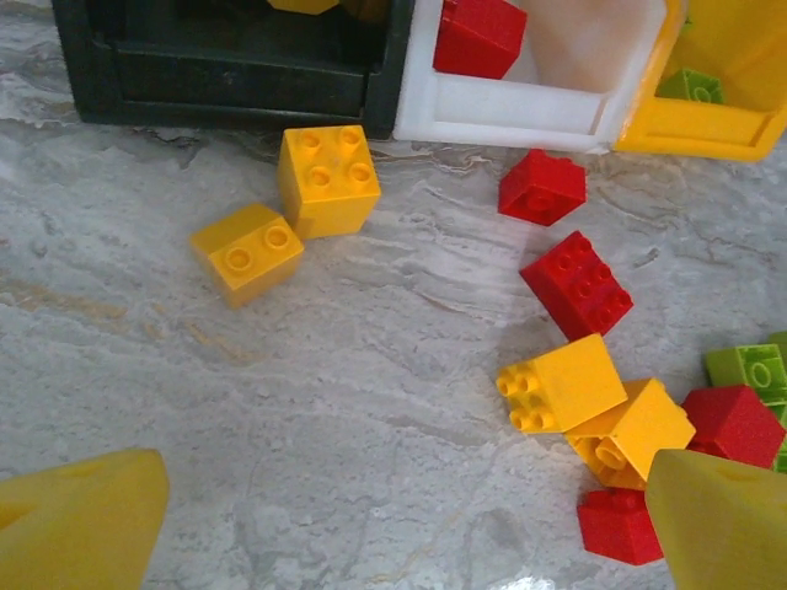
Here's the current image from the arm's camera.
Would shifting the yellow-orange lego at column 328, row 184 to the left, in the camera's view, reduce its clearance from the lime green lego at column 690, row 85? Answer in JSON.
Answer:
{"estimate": "no"}
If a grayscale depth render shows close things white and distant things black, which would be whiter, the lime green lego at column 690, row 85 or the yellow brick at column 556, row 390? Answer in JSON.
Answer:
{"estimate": "the yellow brick"}
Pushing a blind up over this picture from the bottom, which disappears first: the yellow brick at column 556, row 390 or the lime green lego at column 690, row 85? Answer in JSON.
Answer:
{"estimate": "the yellow brick"}
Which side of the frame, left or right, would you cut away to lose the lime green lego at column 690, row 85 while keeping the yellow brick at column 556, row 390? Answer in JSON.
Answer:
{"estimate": "right"}
